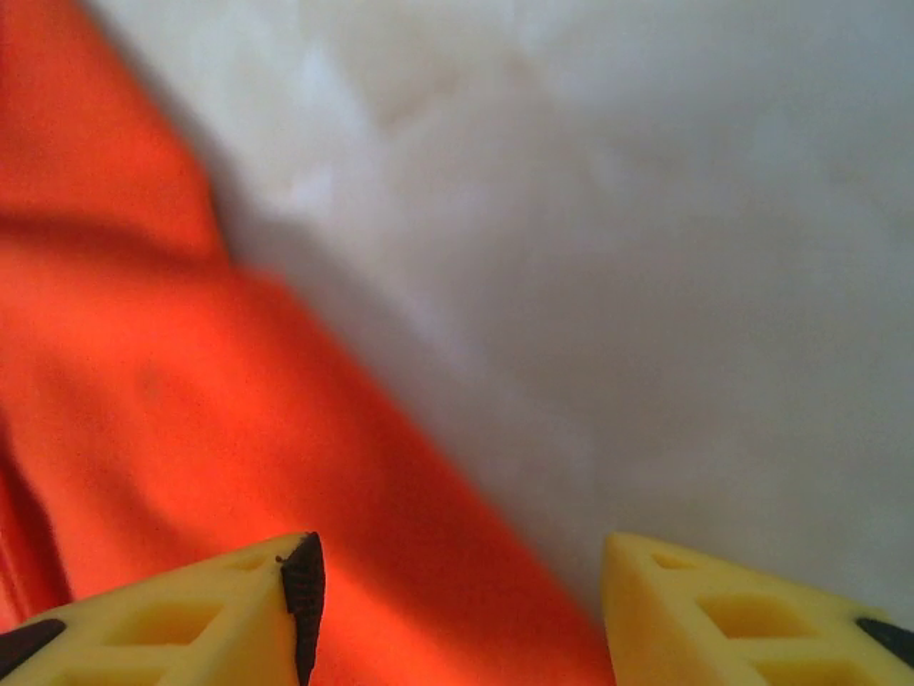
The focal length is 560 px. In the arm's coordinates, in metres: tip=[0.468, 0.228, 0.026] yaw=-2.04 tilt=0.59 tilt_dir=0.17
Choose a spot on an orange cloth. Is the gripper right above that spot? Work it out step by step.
Orange cloth: pixel (186, 420)
Where the gripper would land: (473, 549)
Offset right in the picture ≈ -0.061 m
Offset up in the picture ≈ 0.021 m
Picture right, in the arm's axes = (cos(yaw), sin(yaw)) = (cos(-2.04), sin(-2.04)) = (-0.452, -0.892)
Picture up, in the arm's axes = (-sin(yaw), cos(yaw)) = (0.892, -0.452)
Move = offset right × picture right + offset up × picture up = -0.061 × (-0.452, -0.892) + 0.021 × (0.892, -0.452) = (0.046, 0.045) m
New position = tip + move = (0.468, 0.228) + (0.046, 0.045) = (0.514, 0.273) m
Length of the move = √(0.046² + 0.045²) = 0.064 m
Lined up (within 0.02 m)? 0.064 ≥ 0.02, so no
